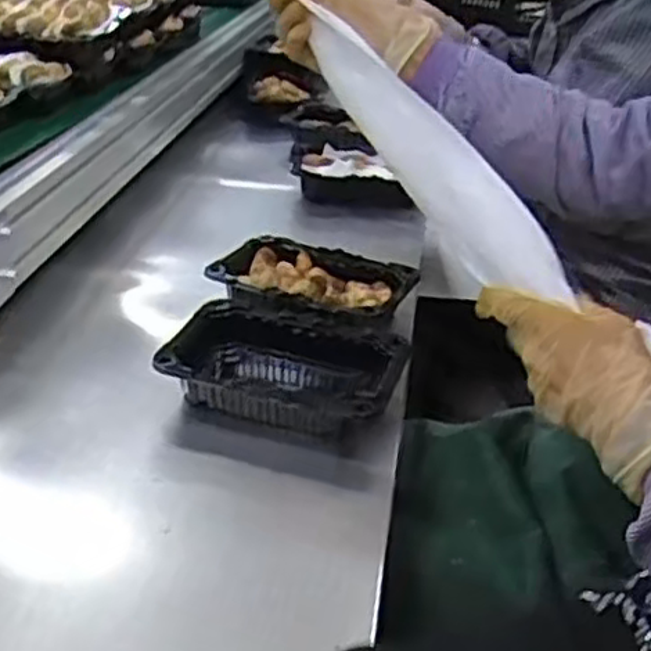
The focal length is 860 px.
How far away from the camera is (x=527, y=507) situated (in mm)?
647

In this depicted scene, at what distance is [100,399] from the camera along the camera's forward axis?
703 mm

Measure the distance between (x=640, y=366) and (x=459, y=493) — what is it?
0.192 meters

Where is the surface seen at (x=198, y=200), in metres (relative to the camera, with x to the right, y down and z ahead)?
(-0.176, -0.174, 1.190)

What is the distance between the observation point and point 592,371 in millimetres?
545

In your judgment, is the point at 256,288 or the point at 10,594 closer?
the point at 10,594

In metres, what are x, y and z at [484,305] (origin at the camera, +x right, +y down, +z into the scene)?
(0.118, -0.015, 0.644)

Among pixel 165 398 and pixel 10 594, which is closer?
pixel 10 594

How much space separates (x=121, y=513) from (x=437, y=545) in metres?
0.228

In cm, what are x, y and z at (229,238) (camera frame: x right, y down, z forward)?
(-12.9, -11.6, 114.8)

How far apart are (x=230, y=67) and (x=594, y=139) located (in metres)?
0.890

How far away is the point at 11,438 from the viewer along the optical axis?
0.668 metres

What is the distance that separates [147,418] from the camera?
670 millimetres

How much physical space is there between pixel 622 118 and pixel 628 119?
0.014m

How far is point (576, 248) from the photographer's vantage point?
3.368ft

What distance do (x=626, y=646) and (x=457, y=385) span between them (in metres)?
0.917

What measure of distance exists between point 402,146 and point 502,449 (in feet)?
0.843

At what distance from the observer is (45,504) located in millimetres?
590

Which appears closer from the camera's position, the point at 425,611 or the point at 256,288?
the point at 425,611

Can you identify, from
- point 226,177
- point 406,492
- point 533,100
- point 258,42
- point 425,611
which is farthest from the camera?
point 258,42

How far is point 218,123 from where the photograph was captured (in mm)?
1378

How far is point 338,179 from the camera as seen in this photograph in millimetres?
1099

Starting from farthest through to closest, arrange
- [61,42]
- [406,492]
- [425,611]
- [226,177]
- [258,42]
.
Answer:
1. [258,42]
2. [226,177]
3. [61,42]
4. [406,492]
5. [425,611]
